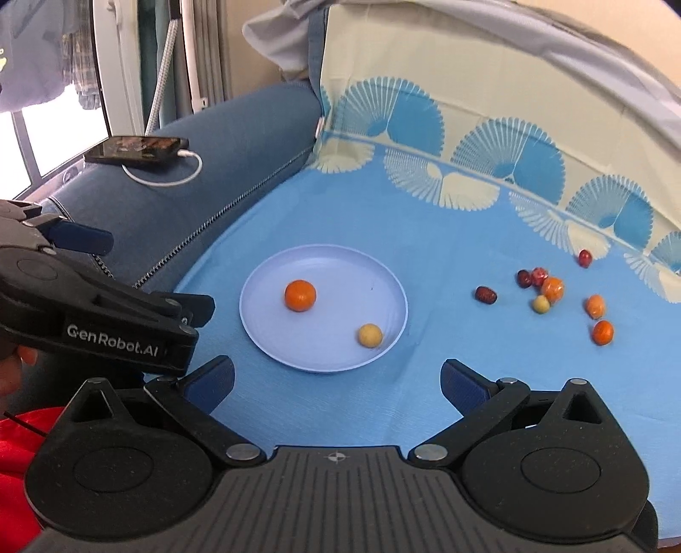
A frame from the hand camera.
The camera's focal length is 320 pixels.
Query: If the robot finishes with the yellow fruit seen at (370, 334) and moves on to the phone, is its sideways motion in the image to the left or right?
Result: left
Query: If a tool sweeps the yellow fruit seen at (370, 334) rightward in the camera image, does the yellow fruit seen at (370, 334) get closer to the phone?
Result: no
